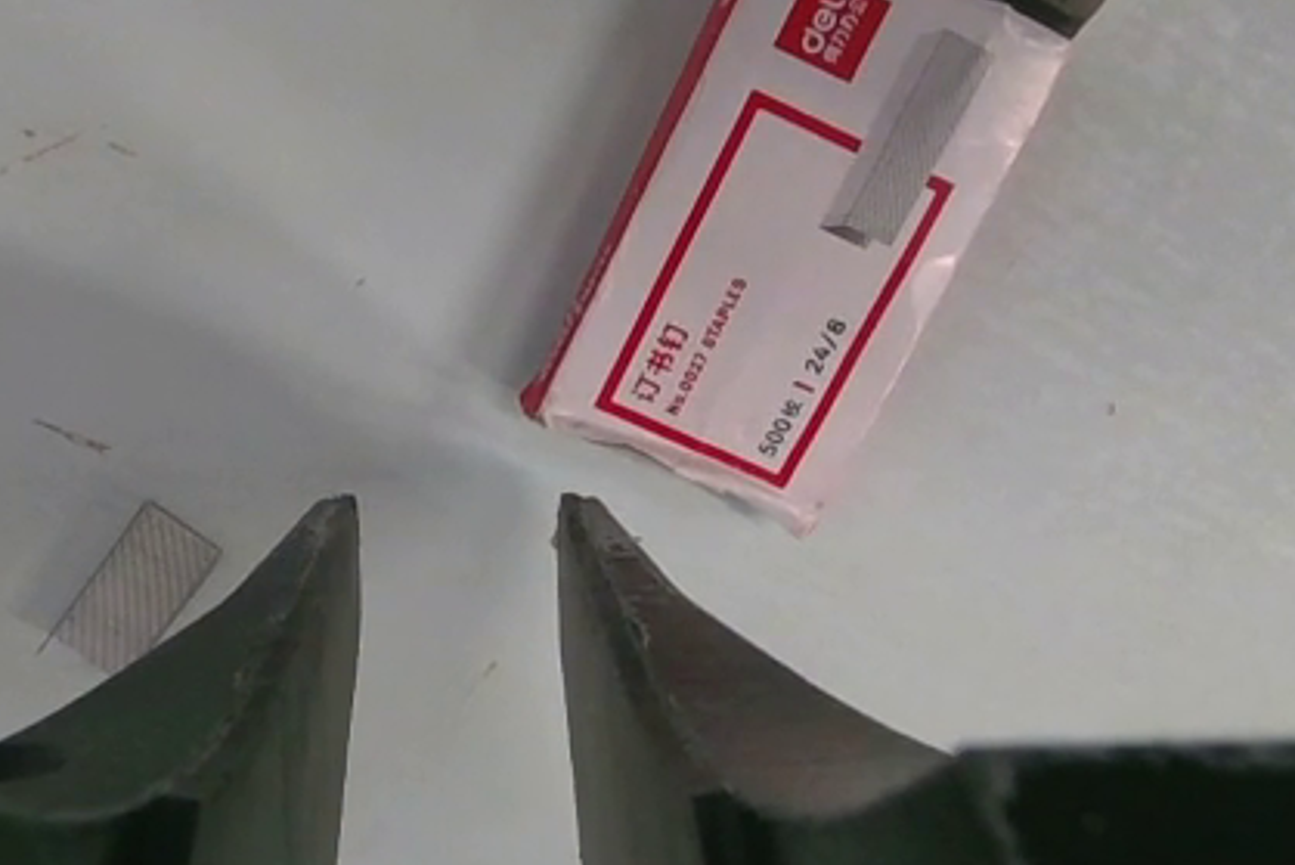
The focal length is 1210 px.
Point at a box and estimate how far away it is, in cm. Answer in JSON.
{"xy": [859, 97], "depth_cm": 13.5}
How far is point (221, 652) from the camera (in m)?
0.10
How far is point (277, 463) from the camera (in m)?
0.16
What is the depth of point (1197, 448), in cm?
15.6
